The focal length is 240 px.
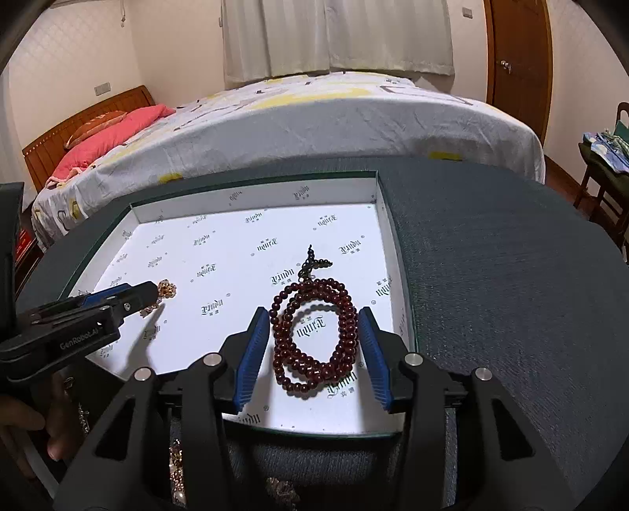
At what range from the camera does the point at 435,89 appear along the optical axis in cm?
131.6

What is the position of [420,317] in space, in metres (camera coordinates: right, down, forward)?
(0.071, 0.043, 0.147)

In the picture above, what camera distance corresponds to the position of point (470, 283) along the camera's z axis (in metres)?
0.159

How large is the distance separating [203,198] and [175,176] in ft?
0.953

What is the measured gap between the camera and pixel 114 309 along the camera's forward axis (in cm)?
10.7

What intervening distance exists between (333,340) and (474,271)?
129mm

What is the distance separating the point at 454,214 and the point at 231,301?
0.768 ft

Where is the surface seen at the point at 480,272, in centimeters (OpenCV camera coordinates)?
(13.7, 1.6, 16.5)

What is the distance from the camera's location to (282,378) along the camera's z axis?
122 mm

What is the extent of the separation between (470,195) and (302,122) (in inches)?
11.71

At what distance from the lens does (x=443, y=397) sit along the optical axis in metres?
0.057

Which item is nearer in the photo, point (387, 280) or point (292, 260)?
point (387, 280)

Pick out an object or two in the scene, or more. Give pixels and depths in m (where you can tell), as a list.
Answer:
- dark table (511,295): 0.143 m
- shallow white box (256,193): 0.243 m
- dark red bead bracelet (314,334)

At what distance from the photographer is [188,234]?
0.793 ft

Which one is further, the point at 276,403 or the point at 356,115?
the point at 356,115

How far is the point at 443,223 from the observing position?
218mm

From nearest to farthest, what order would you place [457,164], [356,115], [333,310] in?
[333,310]
[457,164]
[356,115]

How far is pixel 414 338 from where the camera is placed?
10.4 centimetres
